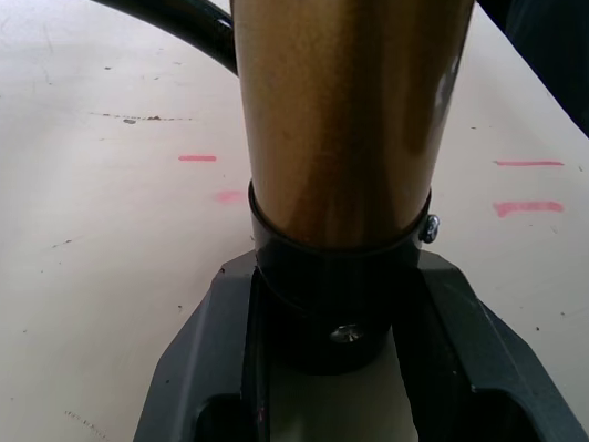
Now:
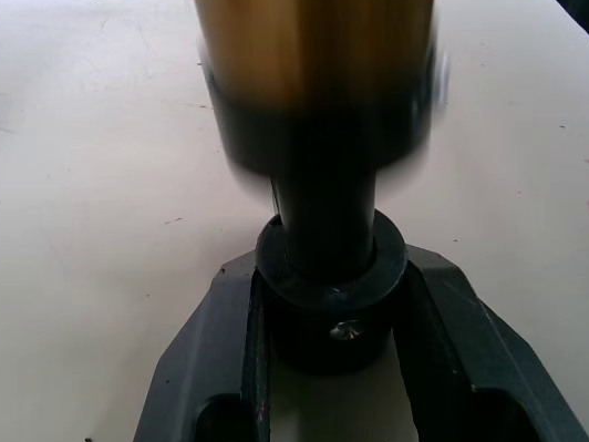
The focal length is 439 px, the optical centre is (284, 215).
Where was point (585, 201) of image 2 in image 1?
[490, 203]
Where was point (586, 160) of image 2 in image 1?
[494, 161]
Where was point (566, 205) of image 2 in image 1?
[472, 209]
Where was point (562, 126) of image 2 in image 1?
[473, 128]
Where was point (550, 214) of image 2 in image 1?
[457, 219]
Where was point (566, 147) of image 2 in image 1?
[475, 149]
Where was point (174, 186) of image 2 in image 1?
[66, 205]
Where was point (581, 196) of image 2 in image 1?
[487, 199]
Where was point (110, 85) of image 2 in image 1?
[4, 93]
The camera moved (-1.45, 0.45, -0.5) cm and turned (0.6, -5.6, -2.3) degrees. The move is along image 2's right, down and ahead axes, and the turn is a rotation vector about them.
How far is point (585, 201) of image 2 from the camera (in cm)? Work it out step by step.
In image 1: (490, 203)
Lens distortion: small
Without the rotation = (490, 203) rotated by (-0.6, 5.6, 2.3) degrees = (545, 217)
Parallax in x = 545 − 585 = -40 px
Pixels from centre = 545 − 284 = 261 px
Depth = (focal length × move right − pixels from centre × move ahead) ÷ parallax = (439 × (-1.45) − 261 × (-0.5)) ÷ (-40) = (-636.55 − (-130.5)) ÷ (-40) = -506.05 ÷ (-40) = 12.7 cm
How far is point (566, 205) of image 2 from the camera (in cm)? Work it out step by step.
In image 1: (472, 209)
Lens distortion: small
Without the rotation = (472, 209) rotated by (-0.6, 5.6, 2.3) degrees = (525, 222)
Parallax in x = 525 − 566 = -41 px
Pixels from centre = 525 − 284 = 241 px
Depth = (focal length × move right − pixels from centre × move ahead) ÷ parallax = (439 × (-1.45) − 241 × (-0.5)) ÷ (-41) = (-636.55 − (-120.5)) ÷ (-41) = -516.05 ÷ (-41) = 12.6 cm
